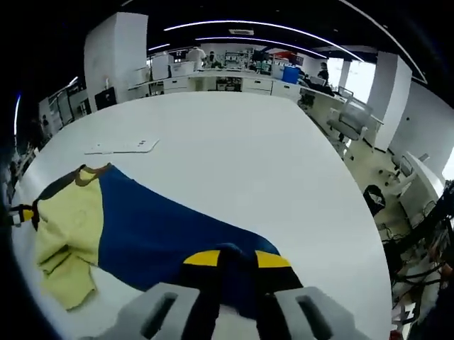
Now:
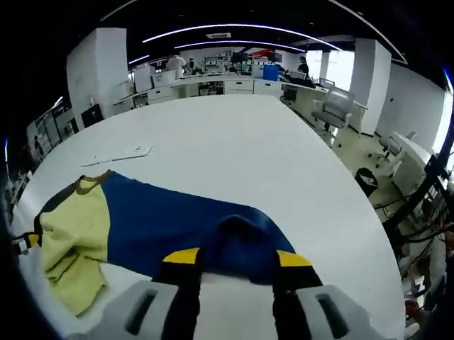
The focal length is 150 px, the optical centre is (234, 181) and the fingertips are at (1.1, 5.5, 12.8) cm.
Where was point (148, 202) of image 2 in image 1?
[143, 208]
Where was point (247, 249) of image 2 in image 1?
[236, 276]
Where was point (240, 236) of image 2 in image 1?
[231, 263]
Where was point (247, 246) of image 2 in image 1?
[236, 271]
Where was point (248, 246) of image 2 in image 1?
[237, 271]
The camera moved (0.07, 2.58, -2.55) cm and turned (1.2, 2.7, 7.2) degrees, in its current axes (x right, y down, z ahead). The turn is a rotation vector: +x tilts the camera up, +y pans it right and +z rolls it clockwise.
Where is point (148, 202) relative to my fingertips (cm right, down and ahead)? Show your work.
In image 1: (143, 208)
Lens distortion: too large to triangulate
Depth by eye ≈ 20.0 cm
Right of the camera ≈ -13.1 cm
Down from the camera ≈ 3.2 cm
From the fingertips = (right, down, depth) − fingertips = (-13.1, 3.2, 20.0) − (1.1, 5.5, 12.8) = (-14.2, -2.3, 7.2) cm
Is that point where the fingertips would close? no
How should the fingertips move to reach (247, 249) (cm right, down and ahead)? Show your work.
In image 1: (236, 276)
Lens distortion: too large to triangulate
Depth by eye ≈ 14.8 cm
Right of the camera ≈ 1.3 cm
Down from the camera ≈ 7.2 cm
From the fingertips = (right, down, depth) − fingertips = (1.3, 7.2, 14.8) − (1.1, 5.5, 12.8) = (0.2, 1.7, 2.0) cm
Is that point where the fingertips would close? no
